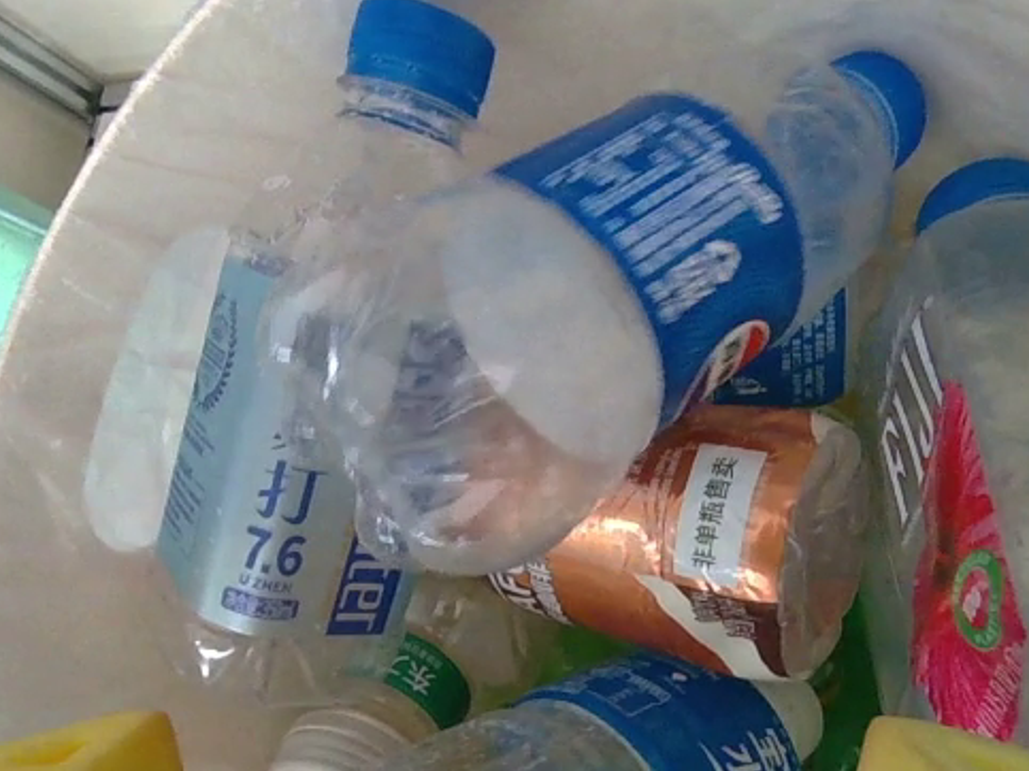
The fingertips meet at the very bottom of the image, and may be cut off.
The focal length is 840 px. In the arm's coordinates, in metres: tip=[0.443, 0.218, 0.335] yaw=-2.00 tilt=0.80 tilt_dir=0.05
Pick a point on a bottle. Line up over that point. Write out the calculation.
Bottle: at (282, 610)
Spot straight below the gripper: (699, 708)
Error right in the image ≈ -0.080 m
Error up in the image ≈ 0.019 m
Image right, in the arm's axes = (cos(yaw), sin(yaw)) = (cos(-2.00), sin(-2.00)) = (-0.416, -0.909)
Image up, in the arm's axes = (-sin(yaw), cos(yaw)) = (0.909, -0.416)
Move = error right × image right + error up × image up = -0.080 × (-0.416, -0.909) + 0.019 × (0.909, -0.416) = (0.051, 0.065) m
New position = tip + move = (0.443, 0.218) + (0.051, 0.065) = (0.494, 0.283) m
Length of the move = √(0.051² + 0.065²) = 0.083 m
Lined up before moving (within 0.02 m)? 0.083 ≥ 0.02, so no
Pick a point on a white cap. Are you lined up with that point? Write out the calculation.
White cap: at (333, 742)
Spot straight below the gripper: (699, 708)
Error right in the image ≈ -0.083 m
Error up in the image ≈ -0.009 m
Image right, in the arm's axes = (cos(yaw), sin(yaw)) = (cos(-2.00), sin(-2.00)) = (-0.416, -0.909)
Image up, in the arm's axes = (-sin(yaw), cos(yaw)) = (0.909, -0.416)
Move = error right × image right + error up × image up = -0.083 × (-0.416, -0.909) + (-0.009) × (0.909, -0.416) = (0.026, 0.079) m
New position = tip + move = (0.443, 0.218) + (0.026, 0.079) = (0.469, 0.297) m
Length of the move = √(0.026² + 0.079²) = 0.083 m
Lined up (within 0.02 m)? 0.083 ≥ 0.02, so no
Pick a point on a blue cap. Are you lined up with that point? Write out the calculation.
Blue cap: at (410, 41)
Spot straight below the gripper: (699, 708)
Error right in the image ≈ -0.040 m
Error up in the image ≈ 0.131 m
Image right, in the arm's axes = (cos(yaw), sin(yaw)) = (cos(-2.00), sin(-2.00)) = (-0.416, -0.909)
Image up, in the arm's axes = (-sin(yaw), cos(yaw)) = (0.909, -0.416)
Move = error right × image right + error up × image up = -0.040 × (-0.416, -0.909) + 0.131 × (0.909, -0.416) = (0.136, -0.018) m
New position = tip + move = (0.443, 0.218) + (0.136, -0.018) = (0.579, 0.200) m
Length of the move = √(0.136² + (-0.018)²) = 0.137 m
Lined up (within 0.02 m)? 0.137 ≥ 0.02, so no
